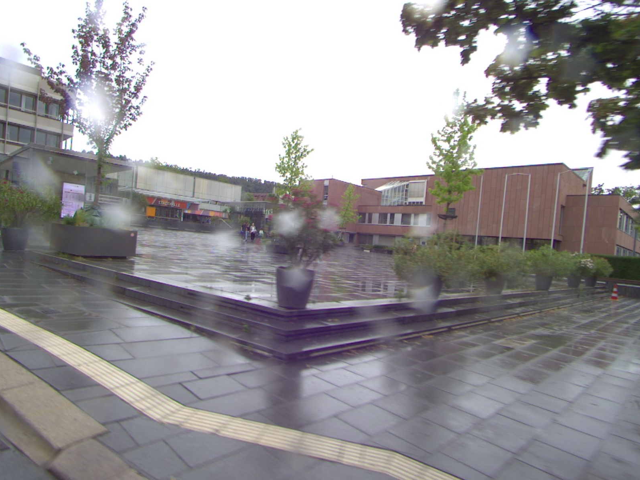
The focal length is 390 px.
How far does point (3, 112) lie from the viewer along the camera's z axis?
4020cm

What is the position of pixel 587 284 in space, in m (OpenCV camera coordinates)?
(14.86, 2.40, 22.13)

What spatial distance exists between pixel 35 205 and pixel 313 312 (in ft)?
26.8

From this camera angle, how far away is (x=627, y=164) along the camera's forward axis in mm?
3382

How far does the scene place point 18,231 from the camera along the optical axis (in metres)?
9.77

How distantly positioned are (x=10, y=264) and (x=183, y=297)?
242 inches

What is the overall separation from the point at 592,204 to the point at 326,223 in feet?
129

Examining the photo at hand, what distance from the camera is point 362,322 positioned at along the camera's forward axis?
6.55 metres

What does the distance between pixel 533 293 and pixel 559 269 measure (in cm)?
208

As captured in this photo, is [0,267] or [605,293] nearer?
[0,267]

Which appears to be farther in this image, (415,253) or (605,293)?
(605,293)

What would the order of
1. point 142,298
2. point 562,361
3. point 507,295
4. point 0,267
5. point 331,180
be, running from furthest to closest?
point 331,180, point 507,295, point 0,267, point 142,298, point 562,361

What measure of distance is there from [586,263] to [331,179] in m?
43.0

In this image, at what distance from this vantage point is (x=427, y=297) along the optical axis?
346 inches

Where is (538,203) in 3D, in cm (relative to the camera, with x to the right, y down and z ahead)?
(2028, -328, 3719)

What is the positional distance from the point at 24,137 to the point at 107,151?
4900 cm

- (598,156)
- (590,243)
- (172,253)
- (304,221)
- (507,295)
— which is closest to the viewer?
(598,156)

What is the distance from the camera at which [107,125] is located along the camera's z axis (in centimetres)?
1046

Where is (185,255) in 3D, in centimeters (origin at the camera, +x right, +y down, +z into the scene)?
(-490, 54, 1433)

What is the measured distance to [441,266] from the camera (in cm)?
855

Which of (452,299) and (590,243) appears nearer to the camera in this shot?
(452,299)

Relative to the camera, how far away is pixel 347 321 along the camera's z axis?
6306 mm

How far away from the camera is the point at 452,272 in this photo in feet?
28.1
